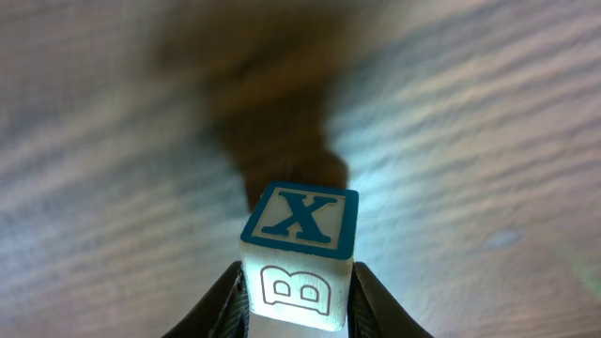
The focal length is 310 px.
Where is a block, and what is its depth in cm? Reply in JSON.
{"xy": [297, 243], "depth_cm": 7.7}
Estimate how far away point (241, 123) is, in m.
0.09
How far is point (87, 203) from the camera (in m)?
0.10
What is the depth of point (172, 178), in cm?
10.1
